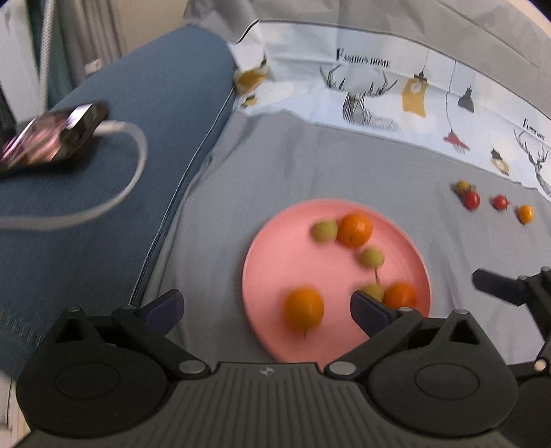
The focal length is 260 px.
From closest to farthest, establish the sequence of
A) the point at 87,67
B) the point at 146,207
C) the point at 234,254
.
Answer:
1. the point at 146,207
2. the point at 234,254
3. the point at 87,67

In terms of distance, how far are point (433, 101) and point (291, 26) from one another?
1.199ft

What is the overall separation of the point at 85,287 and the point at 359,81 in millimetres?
573

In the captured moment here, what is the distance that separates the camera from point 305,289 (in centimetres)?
21.9

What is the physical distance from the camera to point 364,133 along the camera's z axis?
1.374ft

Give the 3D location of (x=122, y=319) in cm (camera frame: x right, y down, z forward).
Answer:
(-5.5, 3.3, 8.1)

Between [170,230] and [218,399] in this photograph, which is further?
[170,230]

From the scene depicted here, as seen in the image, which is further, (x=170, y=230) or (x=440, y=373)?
(x=170, y=230)

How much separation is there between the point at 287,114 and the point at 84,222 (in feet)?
1.256

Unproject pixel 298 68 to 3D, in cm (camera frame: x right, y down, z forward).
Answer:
(6.4, -35.6, 48.1)

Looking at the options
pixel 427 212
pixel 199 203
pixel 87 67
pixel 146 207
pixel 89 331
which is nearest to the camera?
pixel 89 331

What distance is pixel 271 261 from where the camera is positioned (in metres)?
0.257

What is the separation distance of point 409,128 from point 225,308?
478mm

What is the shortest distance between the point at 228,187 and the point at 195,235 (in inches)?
3.20

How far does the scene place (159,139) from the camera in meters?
0.227

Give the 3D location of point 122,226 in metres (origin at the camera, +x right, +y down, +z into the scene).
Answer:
(-0.118, -0.003, 0.181)

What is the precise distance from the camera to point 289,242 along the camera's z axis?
10.70 inches

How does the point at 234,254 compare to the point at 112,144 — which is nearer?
the point at 112,144

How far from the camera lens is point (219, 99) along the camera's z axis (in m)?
0.370

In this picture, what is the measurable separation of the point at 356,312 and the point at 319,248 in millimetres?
148

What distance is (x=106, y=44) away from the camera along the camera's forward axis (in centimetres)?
52.0

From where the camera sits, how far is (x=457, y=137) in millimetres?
435

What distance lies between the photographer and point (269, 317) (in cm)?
22.2
